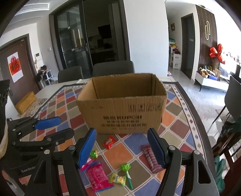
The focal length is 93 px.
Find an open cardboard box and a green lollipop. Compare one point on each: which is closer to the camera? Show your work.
Open cardboard box: pixel (122, 108), depth: about 22.1 cm
Green lollipop: pixel (125, 168), depth: about 19.2 cm
Compare the depths: 19.2 < 22.1
Closer to the camera: green lollipop
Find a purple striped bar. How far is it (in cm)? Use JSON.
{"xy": [151, 158], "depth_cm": 21.3}
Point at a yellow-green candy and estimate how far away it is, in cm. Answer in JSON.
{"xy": [117, 179], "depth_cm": 17.0}
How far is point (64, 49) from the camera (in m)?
1.421
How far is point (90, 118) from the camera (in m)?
0.252
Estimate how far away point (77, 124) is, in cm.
35.5
